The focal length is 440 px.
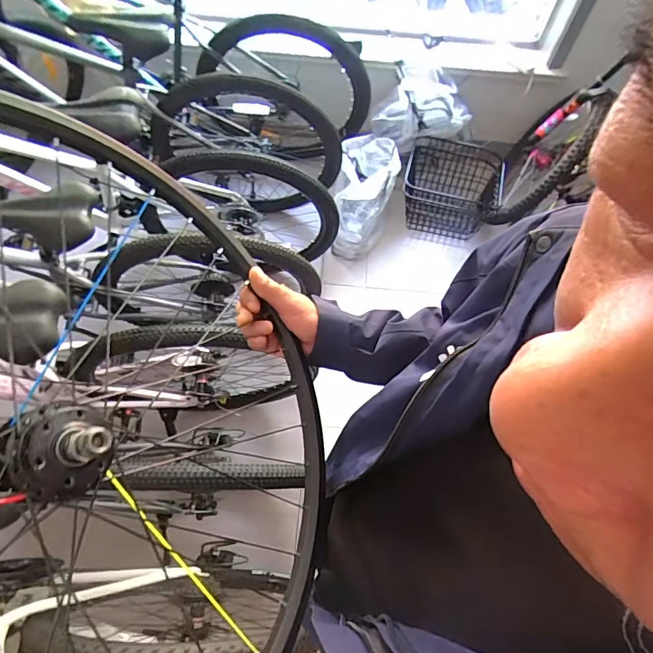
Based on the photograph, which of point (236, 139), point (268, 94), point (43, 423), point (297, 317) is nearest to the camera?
point (43, 423)

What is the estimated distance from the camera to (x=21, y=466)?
0.945ft

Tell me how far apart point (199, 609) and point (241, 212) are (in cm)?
107.9

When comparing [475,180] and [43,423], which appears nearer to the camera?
[43,423]

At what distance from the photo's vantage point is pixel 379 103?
1655mm

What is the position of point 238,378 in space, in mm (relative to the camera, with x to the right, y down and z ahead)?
(-251, 149, 1266)

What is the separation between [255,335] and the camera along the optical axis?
0.525 metres

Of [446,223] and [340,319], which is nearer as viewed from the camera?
[340,319]

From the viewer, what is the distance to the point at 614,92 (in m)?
1.342

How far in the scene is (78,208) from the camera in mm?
884

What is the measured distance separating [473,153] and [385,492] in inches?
64.75

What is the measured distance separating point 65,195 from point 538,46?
1570 mm

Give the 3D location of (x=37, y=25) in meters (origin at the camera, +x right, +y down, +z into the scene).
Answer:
(-0.960, -0.998, 1.469)

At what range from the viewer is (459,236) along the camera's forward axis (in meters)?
1.791

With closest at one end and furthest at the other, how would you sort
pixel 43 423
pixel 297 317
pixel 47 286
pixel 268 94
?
pixel 43 423
pixel 297 317
pixel 47 286
pixel 268 94

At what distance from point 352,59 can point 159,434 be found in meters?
1.369

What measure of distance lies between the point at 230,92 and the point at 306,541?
128.1cm

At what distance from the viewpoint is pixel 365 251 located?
1777 millimetres

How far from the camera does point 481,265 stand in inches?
15.89

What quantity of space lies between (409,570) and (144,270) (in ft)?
3.440

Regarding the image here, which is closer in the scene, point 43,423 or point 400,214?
point 43,423

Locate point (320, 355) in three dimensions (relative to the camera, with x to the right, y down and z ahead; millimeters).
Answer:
(-8, 37, 550)

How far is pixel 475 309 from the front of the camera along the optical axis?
36.5cm
